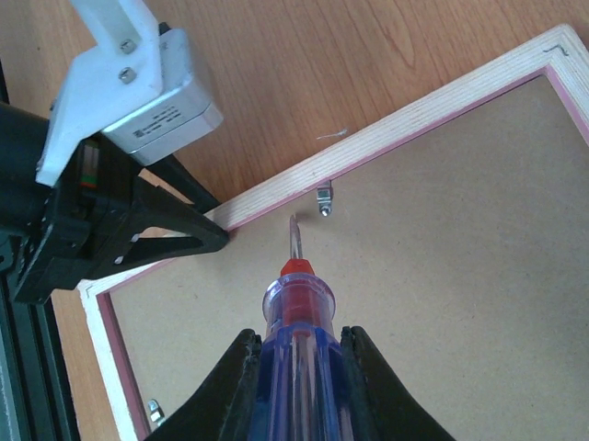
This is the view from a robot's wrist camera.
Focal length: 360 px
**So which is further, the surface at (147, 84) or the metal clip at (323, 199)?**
metal clip at (323, 199)

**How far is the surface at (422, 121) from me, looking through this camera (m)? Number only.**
0.195

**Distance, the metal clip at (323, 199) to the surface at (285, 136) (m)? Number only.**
0.051

